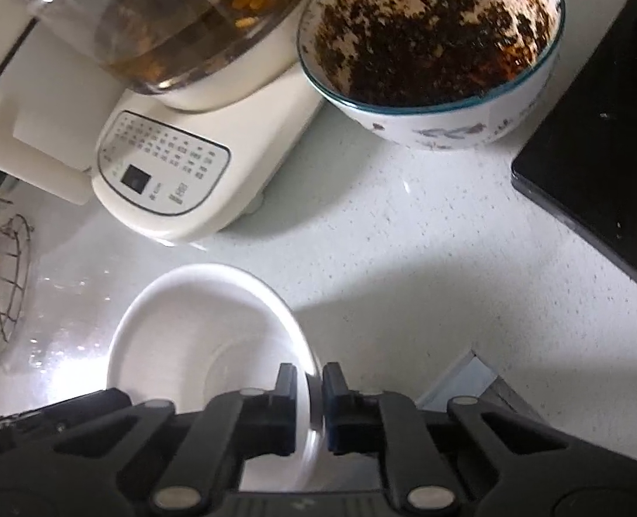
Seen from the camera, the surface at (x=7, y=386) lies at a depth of 13in.
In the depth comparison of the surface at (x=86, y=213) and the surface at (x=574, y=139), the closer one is the surface at (x=574, y=139).
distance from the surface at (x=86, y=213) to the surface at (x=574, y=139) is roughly 14in
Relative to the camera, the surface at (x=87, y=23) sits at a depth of 7in.
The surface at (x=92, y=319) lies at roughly 11in from the camera.
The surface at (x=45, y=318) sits 12in from the camera.
